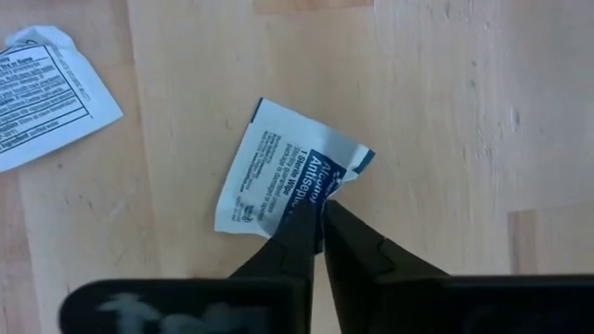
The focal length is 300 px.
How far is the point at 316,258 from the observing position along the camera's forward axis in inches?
4.33

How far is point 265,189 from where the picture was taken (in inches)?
4.20

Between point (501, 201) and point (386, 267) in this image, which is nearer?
point (386, 267)

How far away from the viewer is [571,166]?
110mm

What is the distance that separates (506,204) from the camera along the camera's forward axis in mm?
110

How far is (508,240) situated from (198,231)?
11.4 cm

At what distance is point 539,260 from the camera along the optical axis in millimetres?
112

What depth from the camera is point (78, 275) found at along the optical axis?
4.23 inches

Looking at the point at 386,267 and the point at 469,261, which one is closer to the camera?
the point at 386,267

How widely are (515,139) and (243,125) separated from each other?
0.10 meters

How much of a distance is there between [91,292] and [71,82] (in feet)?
0.31

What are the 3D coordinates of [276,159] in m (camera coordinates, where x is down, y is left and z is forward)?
(-0.002, 0.007, 0.106)

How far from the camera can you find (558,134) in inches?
4.30

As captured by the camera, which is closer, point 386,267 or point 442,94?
point 386,267

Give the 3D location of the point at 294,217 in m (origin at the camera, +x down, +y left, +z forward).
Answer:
(0.015, 0.000, 0.089)

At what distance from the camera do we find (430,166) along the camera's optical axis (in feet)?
0.36

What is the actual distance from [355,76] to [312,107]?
0.02 m

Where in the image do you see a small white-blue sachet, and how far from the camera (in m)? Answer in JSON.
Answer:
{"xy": [277, 172], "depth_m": 0.106}
